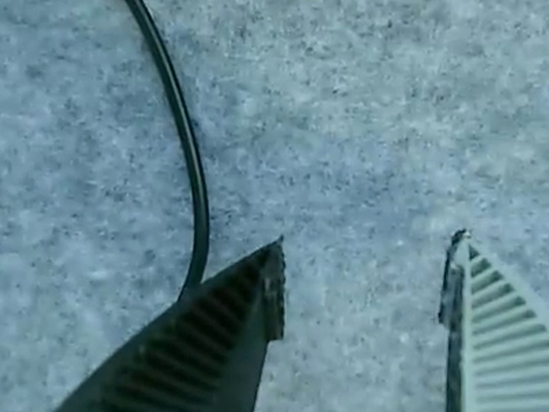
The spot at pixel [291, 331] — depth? 14.3 cm
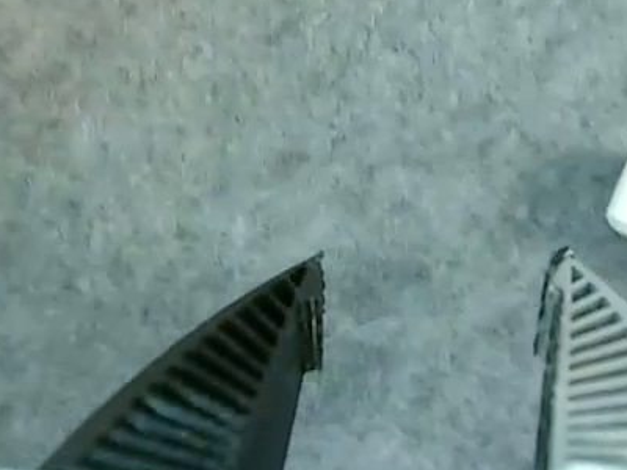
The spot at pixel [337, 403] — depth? 17.7 cm
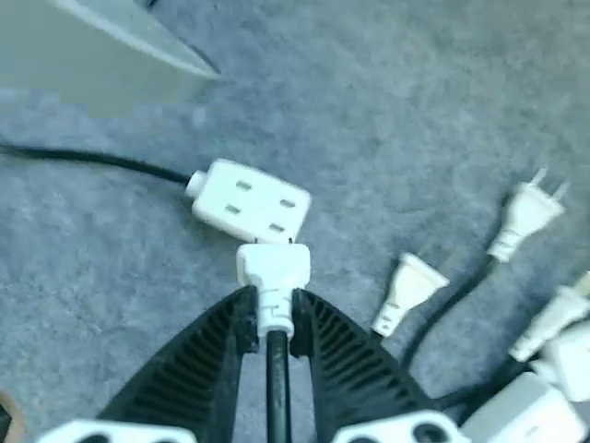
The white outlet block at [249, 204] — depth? 18.5 cm
